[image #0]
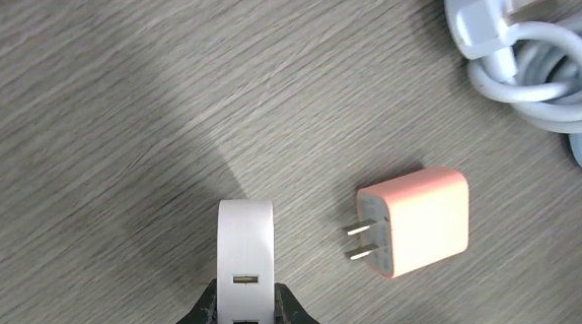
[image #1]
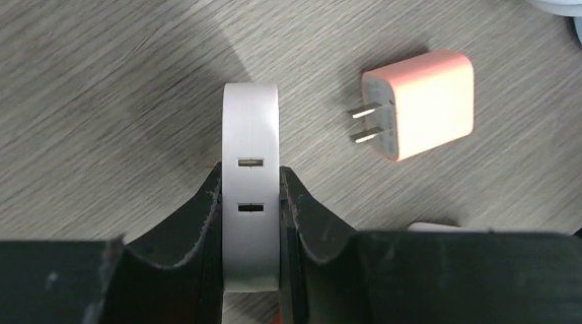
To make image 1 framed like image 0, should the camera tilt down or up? up
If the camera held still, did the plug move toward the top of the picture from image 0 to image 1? yes
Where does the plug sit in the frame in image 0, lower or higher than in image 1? lower
